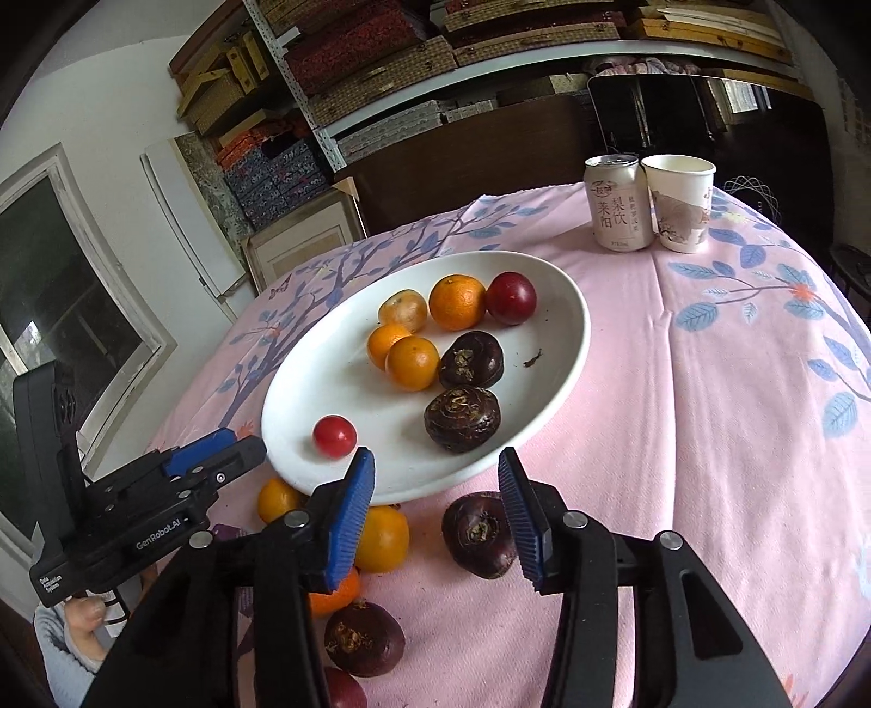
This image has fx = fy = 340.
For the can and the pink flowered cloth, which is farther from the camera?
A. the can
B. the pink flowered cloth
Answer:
A. the can
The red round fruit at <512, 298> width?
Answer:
4 cm.
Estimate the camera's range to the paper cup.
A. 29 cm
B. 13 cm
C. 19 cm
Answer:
C. 19 cm
